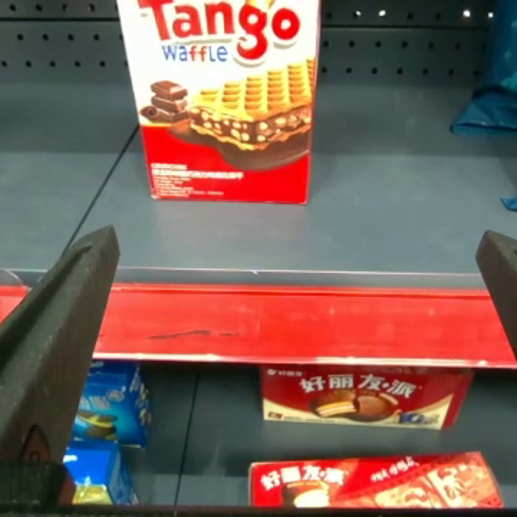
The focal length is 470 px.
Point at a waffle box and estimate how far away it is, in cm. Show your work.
Position in the image: (227, 81)
Opposite edges: (135, 101), (313, 101)
Apparent size = 313 - 135 = 178 px
Actual size: about 10.7 cm
Distance = focal length * actual size / apparent size = 470 * 10.7 / 178 = 28.3 cm
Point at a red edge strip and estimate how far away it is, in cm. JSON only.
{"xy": [233, 323], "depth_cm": 26.6}
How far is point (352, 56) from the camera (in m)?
0.493
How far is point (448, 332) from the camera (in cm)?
25.9
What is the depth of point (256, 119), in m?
0.275
